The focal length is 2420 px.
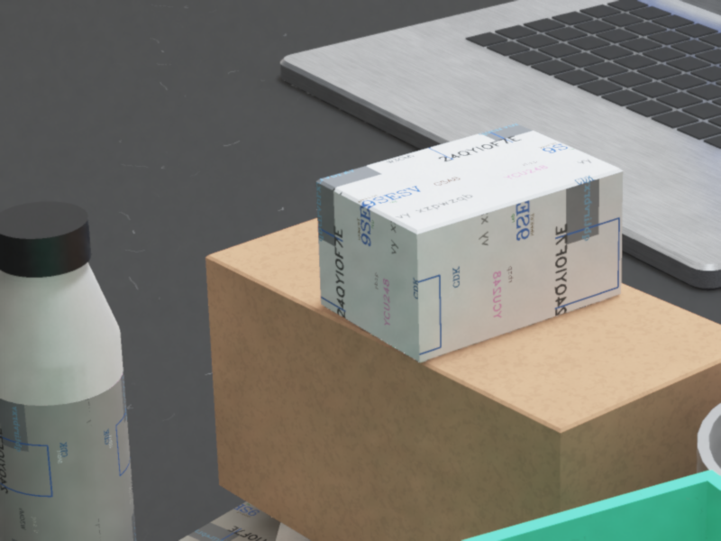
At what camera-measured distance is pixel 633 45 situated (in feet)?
4.116

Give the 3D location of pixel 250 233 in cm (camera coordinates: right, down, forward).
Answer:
(-4.9, -1.6, 107.5)

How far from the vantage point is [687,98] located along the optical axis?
1.179m

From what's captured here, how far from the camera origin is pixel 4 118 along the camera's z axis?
1.219 metres

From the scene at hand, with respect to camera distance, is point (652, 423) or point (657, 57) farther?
point (657, 57)

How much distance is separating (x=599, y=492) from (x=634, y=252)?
0.369m

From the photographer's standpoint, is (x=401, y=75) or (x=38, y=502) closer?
(x=38, y=502)

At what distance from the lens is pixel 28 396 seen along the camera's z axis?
2.470ft

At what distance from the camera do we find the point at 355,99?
3.933ft

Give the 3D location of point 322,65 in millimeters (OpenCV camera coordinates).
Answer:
(-20, -105, 1243)

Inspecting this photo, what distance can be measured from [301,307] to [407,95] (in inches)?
18.65

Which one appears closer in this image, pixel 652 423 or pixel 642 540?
pixel 642 540

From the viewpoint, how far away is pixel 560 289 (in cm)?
71.8

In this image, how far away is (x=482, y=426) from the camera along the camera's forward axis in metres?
0.682

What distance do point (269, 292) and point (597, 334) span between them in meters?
0.106

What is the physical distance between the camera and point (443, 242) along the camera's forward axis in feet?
2.248

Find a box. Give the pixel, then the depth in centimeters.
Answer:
(470, 240), 69.1 centimeters

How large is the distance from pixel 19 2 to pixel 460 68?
0.301 meters
